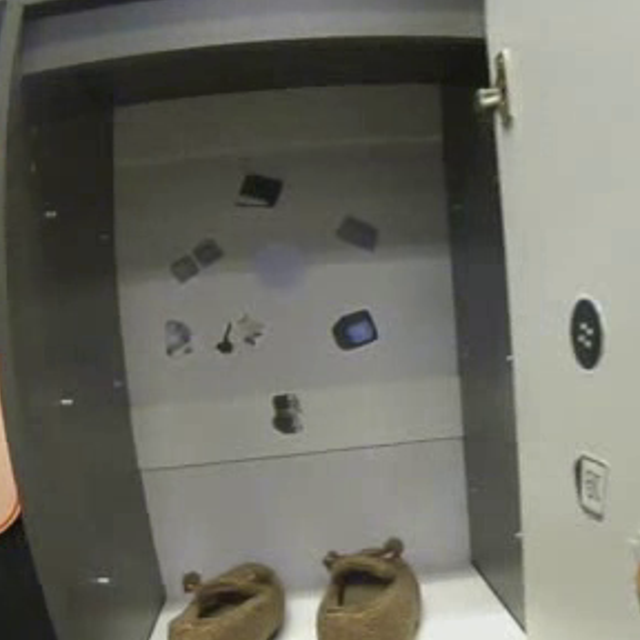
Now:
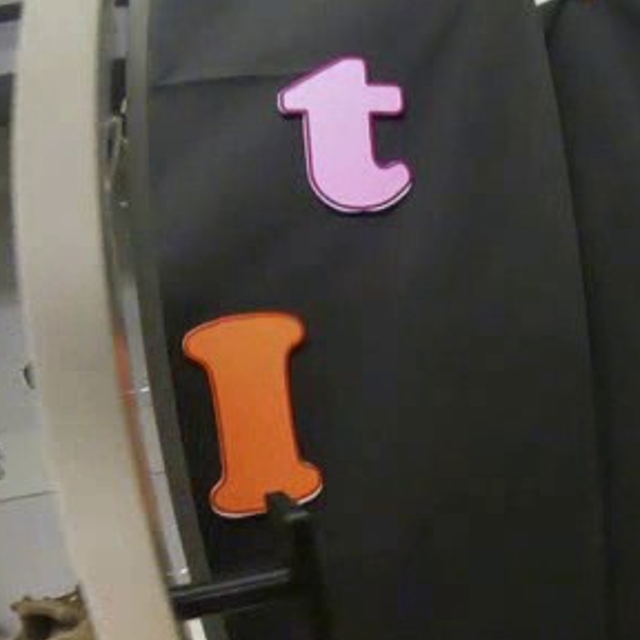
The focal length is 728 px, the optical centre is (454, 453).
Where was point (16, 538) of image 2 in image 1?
[308, 493]
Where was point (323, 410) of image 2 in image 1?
hidden
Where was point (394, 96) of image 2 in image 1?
out of view
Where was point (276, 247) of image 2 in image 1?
hidden
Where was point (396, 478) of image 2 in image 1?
out of view
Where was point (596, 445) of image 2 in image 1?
out of view
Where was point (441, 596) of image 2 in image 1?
out of view
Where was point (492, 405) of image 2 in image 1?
out of view
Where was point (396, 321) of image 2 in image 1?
out of view
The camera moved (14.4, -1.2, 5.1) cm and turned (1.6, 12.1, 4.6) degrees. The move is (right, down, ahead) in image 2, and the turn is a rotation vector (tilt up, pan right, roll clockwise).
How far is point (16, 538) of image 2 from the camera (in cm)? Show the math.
Match in image 1: (308, 493)
Lens distortion: too large to triangulate
Depth ≈ 64.2 cm
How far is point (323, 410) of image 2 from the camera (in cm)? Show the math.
Match in image 1: hidden, so can't triangulate
Depth ≈ 102.5 cm
